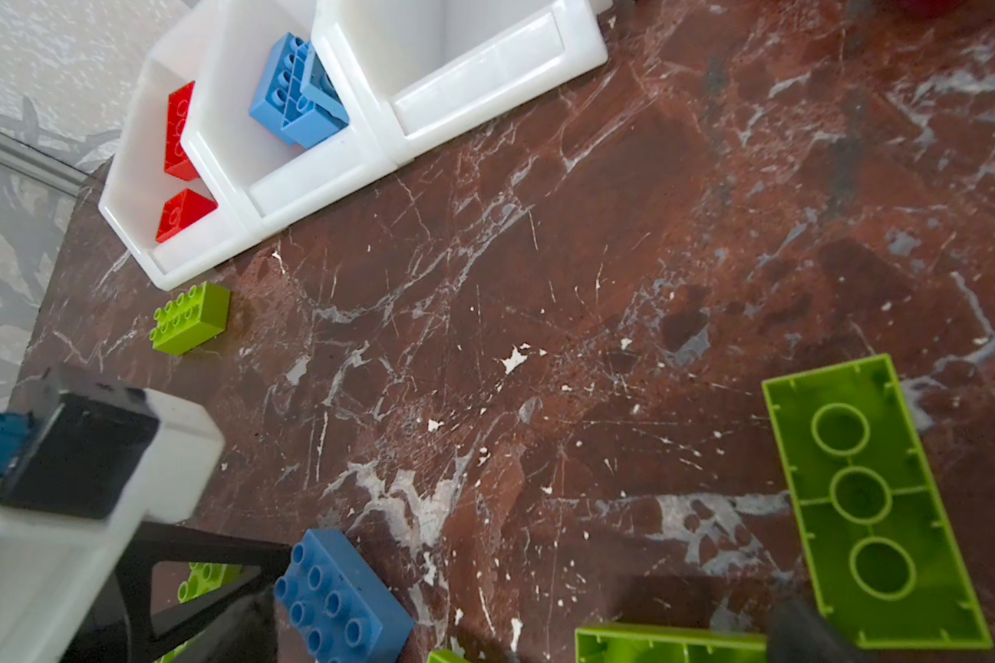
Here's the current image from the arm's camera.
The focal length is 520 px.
Quick one: is the green lego at pixel (x=192, y=318) leftward of the tool tip? Reply YES or NO.
YES
Depth to the green brick at pixel (x=894, y=589), please. Use a full sentence.
The green brick at pixel (x=894, y=589) lies at roughly 0.124 meters from the camera.
In the approach direction, what's the distance between the fingertips and the blue lego at pixel (x=351, y=621)? Use a full sentence.
The forward offset of the blue lego at pixel (x=351, y=621) from the gripper's fingertips along the gripper's axis is 0.075 meters.
